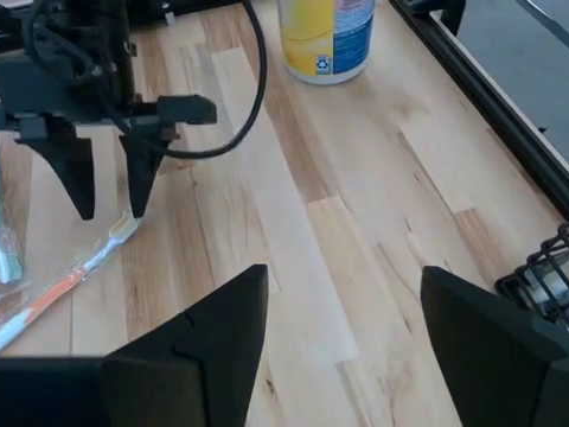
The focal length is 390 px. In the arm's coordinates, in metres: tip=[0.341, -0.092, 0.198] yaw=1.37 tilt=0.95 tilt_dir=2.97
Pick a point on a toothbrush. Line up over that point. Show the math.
Toothbrush: pixel (122, 230)
Where the gripper would land: (331, 398)
Error right in the picture ≈ -0.193 m
Error up in the picture ≈ 0.142 m
Picture right, in the arm's axes = (cos(yaw), sin(yaw)) = (cos(1.37), sin(1.37)) = (0.199, 0.980)
Picture up, in the arm's axes = (-sin(yaw), cos(yaw)) = (-0.980, 0.199)
Move = error right × picture right + error up × picture up = -0.193 × (0.199, 0.980) + 0.142 × (-0.980, 0.199) = (-0.178, -0.161) m
New position = tip + move = (0.341, -0.092) + (-0.178, -0.161) = (0.163, -0.253) m
Distance to move = √((-0.178)² + (-0.161)²) = 0.240 m
Lined up before moving (within 0.02 m)? 0.240 ≥ 0.02, so no
